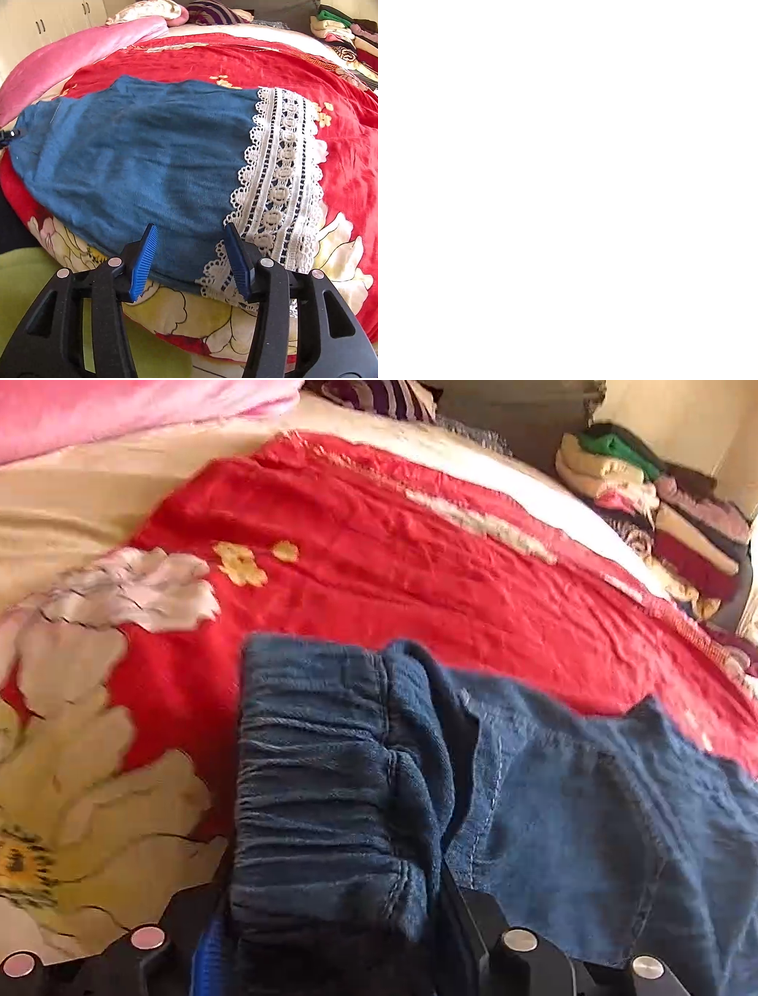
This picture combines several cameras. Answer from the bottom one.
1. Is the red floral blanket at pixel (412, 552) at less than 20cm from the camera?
no
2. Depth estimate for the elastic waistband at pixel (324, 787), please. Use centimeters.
9.7cm
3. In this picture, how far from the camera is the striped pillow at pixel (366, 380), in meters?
1.249m
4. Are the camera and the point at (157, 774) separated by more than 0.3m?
no
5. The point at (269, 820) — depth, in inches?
3.5in
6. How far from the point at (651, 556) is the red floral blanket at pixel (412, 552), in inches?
67.1in
